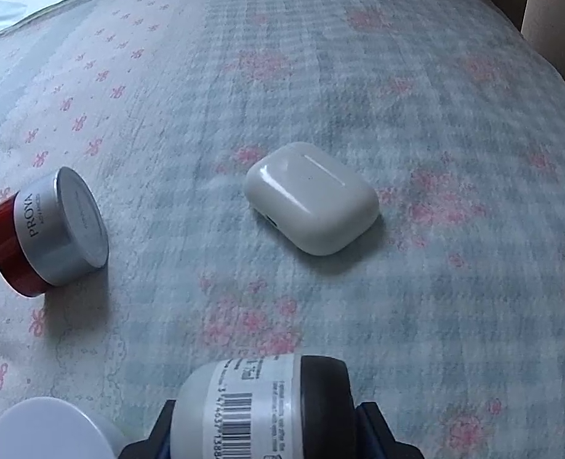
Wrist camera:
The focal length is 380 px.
point 129,16 vs point 532,451 farther: Point 129,16.
point 250,194 vs point 194,418 farther: Point 250,194.
point 312,349 vs point 91,209 farther: Point 91,209.
point 29,202 z-depth: 0.139 m.
point 312,349–point 129,16 distance: 0.424 m.
d(point 29,202, point 91,209): 0.036 m.
